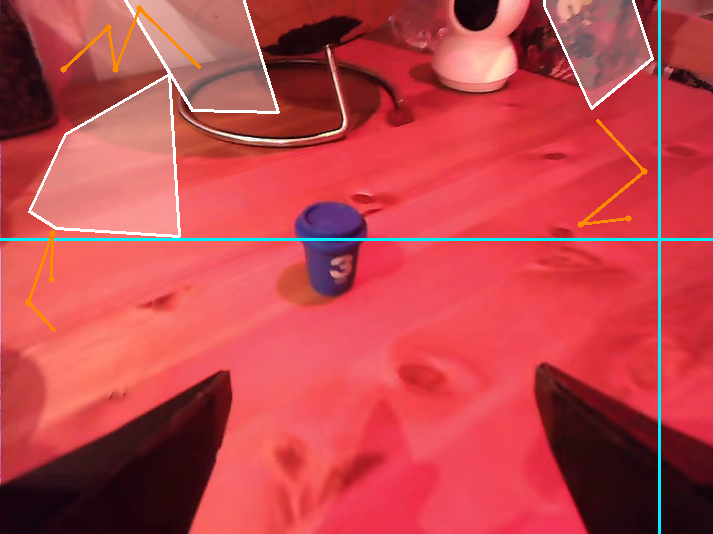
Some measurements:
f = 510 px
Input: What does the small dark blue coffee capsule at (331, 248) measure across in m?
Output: Probably around 0.030 m.
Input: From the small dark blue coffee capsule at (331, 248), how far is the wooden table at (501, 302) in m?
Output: It comes to 0.096 m.
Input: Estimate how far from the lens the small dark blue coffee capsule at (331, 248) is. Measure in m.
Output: About 0.235 m.
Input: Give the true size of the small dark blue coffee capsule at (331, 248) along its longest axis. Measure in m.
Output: Approximately 0.047 m.
